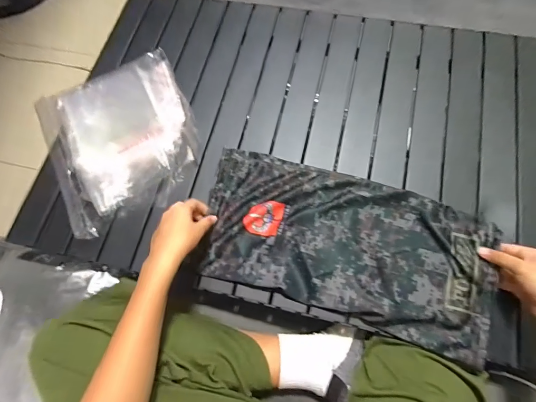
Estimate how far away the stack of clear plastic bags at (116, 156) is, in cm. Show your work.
Edges: (55, 173), (193, 115)
Actual size: about 27.2 cm
Size in the image = sqrt((193 - 55)^2 + (173 - 115)^2) = 150 px
Focal length: about 310 px
Distance from the camera = focal length * actual size / size in the image = 310 * 27.2 / 150 = 56.2 cm
